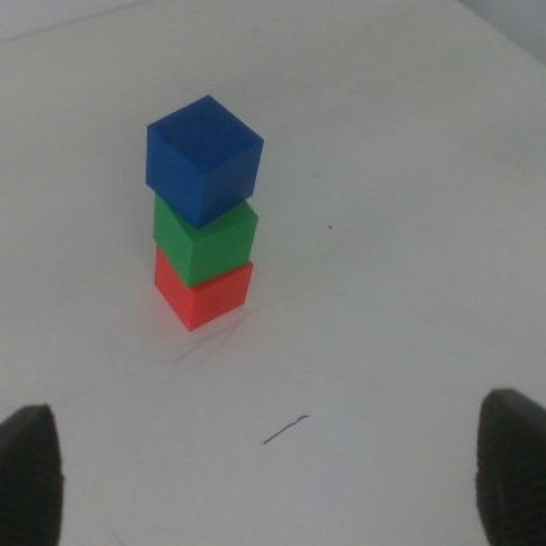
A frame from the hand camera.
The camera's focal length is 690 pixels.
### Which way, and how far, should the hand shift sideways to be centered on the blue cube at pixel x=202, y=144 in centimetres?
left: 3 cm

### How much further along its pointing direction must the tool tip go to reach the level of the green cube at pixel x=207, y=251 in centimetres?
32 cm

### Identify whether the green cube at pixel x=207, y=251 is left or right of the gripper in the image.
left

